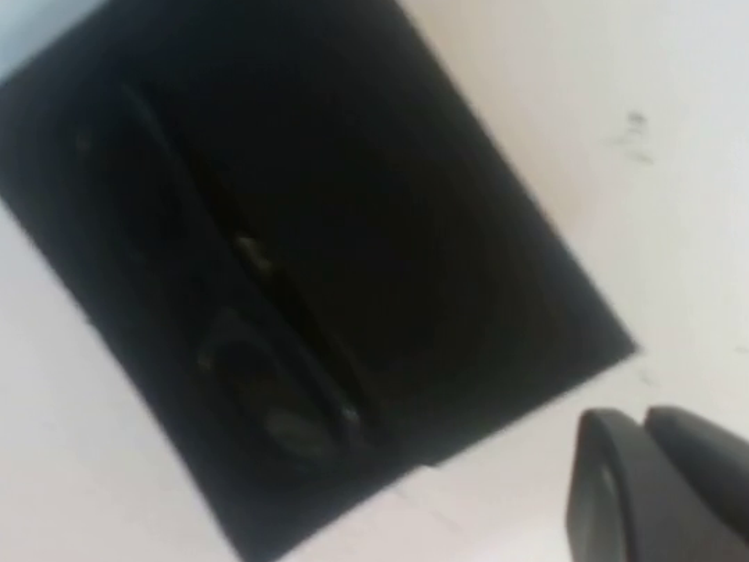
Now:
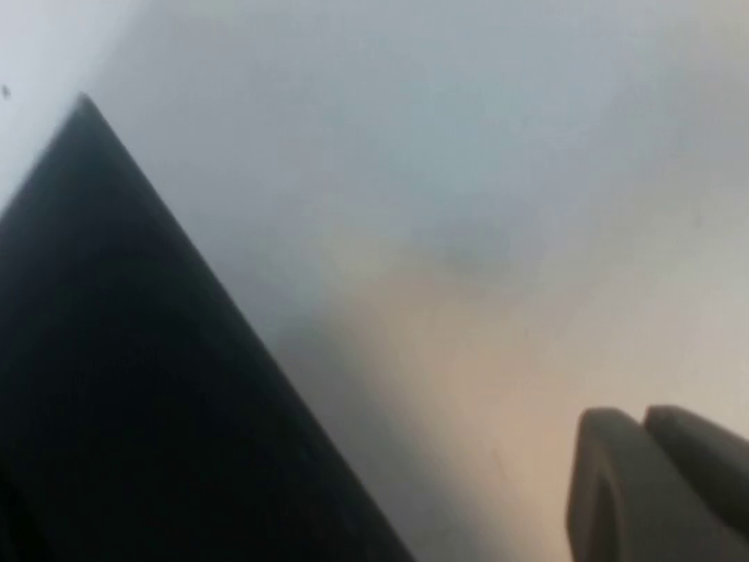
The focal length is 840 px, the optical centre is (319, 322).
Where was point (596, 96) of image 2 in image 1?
out of view
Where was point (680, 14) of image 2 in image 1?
out of view
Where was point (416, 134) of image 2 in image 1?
out of view
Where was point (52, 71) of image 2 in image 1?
out of view
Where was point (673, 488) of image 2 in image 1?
on the gripper
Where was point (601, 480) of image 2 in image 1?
on the gripper
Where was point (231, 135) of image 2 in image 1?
out of view
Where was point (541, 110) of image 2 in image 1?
out of view
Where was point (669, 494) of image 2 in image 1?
on the gripper
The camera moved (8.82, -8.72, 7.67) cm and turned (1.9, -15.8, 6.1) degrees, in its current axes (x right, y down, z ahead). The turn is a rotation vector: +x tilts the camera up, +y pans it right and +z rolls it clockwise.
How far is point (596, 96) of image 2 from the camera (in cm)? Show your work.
Match in image 1: out of view, so can't triangulate
Estimated depth ≈ 20.6 cm
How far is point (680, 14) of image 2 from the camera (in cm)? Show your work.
Match in image 1: out of view, so can't triangulate
Estimated depth ≈ 19.8 cm
